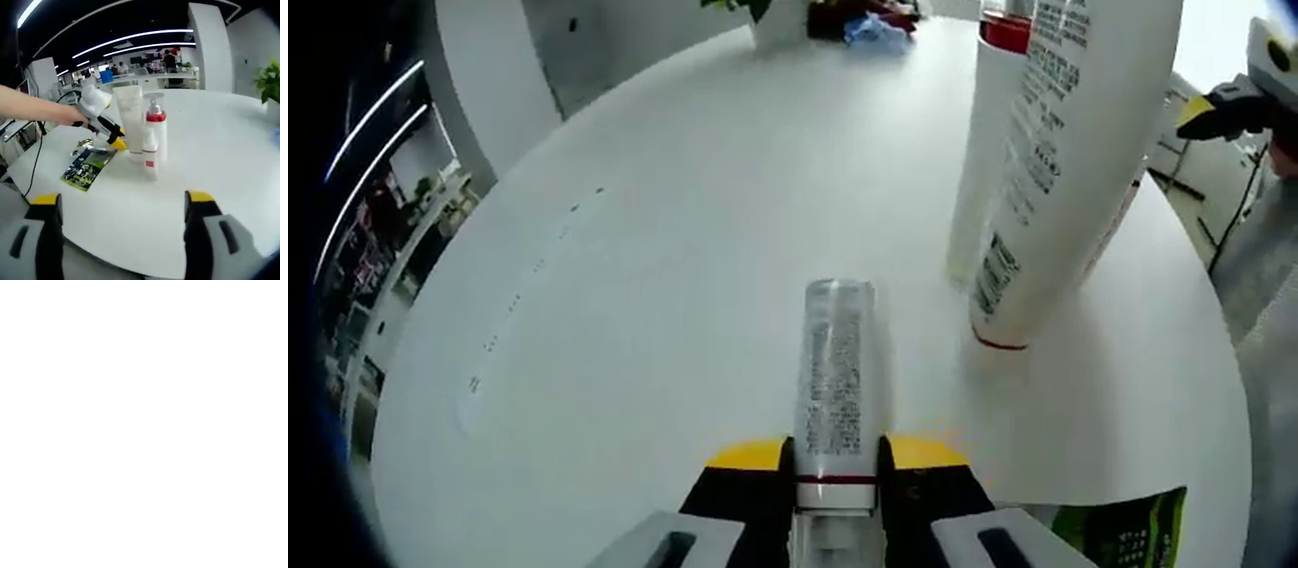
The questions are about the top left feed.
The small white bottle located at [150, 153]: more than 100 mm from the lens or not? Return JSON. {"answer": true}
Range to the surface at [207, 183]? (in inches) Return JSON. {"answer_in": 8.9}
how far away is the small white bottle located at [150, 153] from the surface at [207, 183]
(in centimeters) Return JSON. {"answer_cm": 14.7}
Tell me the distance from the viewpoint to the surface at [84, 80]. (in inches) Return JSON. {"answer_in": 109.1}
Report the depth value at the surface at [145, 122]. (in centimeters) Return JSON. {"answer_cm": 24.0}
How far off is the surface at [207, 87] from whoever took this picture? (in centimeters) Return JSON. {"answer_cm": 217.1}
